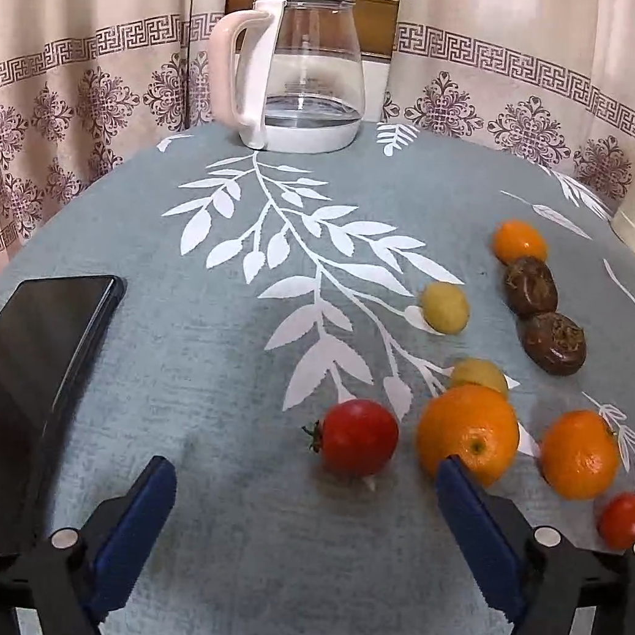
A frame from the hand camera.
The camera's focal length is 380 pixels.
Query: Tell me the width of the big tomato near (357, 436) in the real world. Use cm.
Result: 3 cm
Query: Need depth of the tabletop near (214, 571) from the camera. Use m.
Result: 0.11 m
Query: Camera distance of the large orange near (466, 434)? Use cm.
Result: 12 cm
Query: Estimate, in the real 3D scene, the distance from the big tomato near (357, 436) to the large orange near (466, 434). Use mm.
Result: 38 mm
